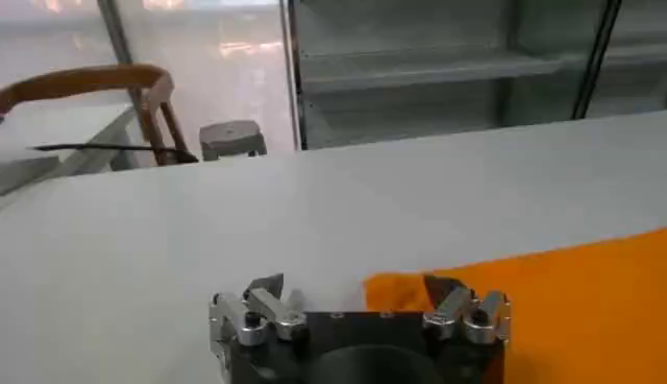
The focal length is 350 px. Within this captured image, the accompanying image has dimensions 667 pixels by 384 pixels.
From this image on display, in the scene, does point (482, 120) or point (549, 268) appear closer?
point (549, 268)

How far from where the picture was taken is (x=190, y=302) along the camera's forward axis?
0.230 meters

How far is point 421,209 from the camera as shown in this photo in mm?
314

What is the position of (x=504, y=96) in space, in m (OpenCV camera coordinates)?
(0.760, -0.444, 1.526)

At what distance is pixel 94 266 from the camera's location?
265 mm

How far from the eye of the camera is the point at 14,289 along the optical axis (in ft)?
0.812

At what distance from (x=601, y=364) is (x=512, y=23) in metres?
1.585

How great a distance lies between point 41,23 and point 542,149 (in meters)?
1.853

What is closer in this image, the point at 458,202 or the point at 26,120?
the point at 458,202

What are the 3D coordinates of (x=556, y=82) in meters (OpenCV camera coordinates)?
(0.805, -0.411, 1.239)

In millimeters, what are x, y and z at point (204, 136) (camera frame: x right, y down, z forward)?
(-536, -248, 1417)

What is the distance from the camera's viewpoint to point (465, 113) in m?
1.572

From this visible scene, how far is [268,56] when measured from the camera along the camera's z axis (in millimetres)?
1534

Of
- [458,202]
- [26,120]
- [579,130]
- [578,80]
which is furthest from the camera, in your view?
[578,80]

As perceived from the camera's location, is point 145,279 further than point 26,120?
No

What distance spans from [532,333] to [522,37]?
4.994ft

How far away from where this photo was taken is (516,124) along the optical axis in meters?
1.473

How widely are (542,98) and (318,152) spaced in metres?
1.245

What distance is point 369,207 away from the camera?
0.322m

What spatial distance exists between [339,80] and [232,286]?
0.947m

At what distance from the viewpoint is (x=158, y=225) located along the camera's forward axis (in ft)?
1.020

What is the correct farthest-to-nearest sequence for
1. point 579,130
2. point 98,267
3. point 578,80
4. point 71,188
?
point 578,80
point 579,130
point 71,188
point 98,267

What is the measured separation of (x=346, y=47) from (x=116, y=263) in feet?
4.275
